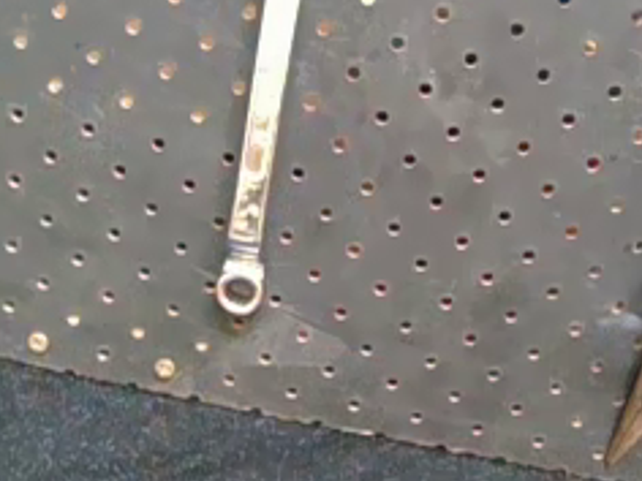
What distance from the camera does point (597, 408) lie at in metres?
0.35

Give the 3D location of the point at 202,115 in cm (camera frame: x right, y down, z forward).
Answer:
(-4.2, -4.5, 32.8)

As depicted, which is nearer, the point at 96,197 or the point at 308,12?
the point at 308,12

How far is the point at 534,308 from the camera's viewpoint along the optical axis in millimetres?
340

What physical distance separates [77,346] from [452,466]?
0.533 ft

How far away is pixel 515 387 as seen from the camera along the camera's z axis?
1.158 ft

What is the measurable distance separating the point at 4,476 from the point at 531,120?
0.743 ft

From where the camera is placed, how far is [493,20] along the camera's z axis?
30.5 centimetres

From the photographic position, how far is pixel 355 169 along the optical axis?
1.078 ft

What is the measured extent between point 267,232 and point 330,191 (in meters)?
0.03

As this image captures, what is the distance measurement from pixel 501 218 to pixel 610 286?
5.1 cm

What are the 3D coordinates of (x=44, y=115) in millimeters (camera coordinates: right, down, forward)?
(-100, -45, 334)

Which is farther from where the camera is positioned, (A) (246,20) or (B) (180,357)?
(B) (180,357)

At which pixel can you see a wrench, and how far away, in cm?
(270, 69), 31.3 cm

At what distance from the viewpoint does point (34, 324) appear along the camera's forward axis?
364 mm

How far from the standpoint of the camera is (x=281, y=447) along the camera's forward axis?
35.1cm

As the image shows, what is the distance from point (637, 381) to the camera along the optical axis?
1.132 ft
